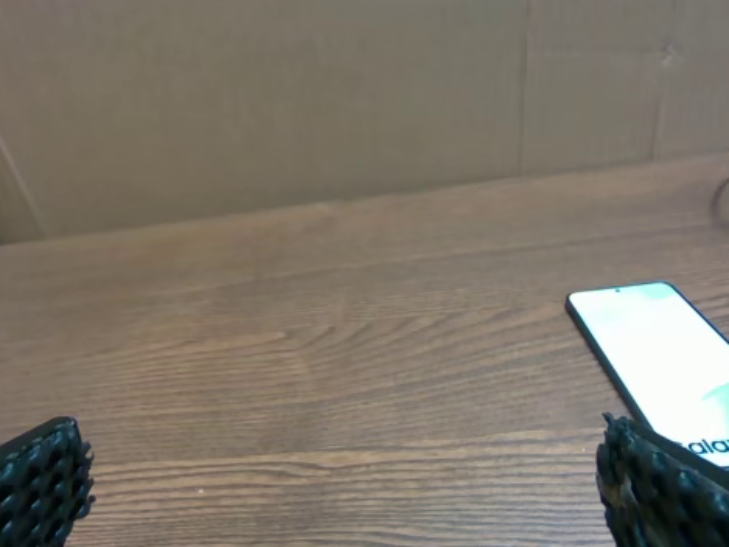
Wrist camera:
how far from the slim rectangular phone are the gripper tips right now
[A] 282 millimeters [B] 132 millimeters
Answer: A
